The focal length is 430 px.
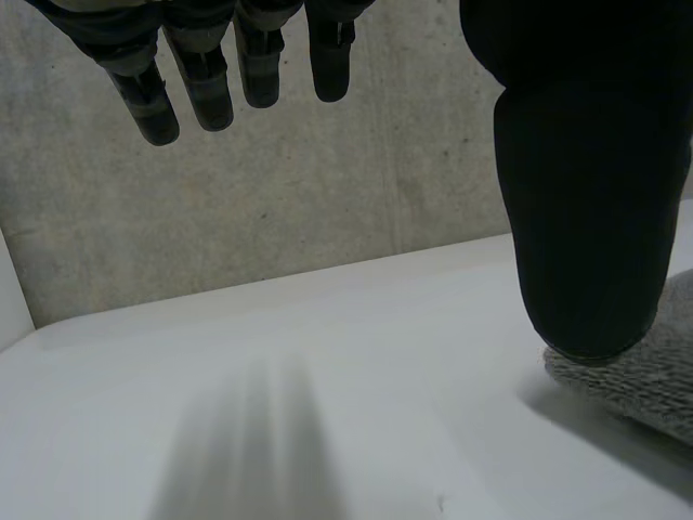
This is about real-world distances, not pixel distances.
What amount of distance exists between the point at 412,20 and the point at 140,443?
0.655m

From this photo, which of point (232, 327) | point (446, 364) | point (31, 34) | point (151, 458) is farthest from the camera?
point (31, 34)

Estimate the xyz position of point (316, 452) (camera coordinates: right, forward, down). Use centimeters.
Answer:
(-1.7, 23.3, 10.4)

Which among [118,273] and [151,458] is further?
[118,273]

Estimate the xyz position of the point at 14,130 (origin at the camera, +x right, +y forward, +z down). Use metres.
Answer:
(-0.454, 0.574, -0.182)

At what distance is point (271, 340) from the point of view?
0.411 metres

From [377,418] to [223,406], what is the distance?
0.113m

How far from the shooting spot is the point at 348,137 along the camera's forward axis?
66.0cm

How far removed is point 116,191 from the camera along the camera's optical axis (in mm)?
613

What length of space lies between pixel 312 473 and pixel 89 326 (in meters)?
0.484

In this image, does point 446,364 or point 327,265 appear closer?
point 446,364

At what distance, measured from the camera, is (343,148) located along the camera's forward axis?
26.07 inches

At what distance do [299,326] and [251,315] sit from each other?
3.55 inches

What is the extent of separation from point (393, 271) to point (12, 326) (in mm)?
520

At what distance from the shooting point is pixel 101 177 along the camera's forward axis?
1.988ft

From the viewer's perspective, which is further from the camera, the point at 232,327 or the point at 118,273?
the point at 118,273

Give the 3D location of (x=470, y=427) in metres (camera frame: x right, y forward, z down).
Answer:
(0.069, 0.236, 0.091)

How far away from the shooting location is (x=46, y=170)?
591mm

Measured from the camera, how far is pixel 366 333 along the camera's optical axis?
0.394 meters

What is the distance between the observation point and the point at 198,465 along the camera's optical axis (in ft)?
0.775

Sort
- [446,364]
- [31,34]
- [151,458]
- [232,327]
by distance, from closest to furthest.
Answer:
1. [151,458]
2. [446,364]
3. [232,327]
4. [31,34]

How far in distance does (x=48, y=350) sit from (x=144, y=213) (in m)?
0.227

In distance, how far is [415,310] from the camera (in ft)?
1.428
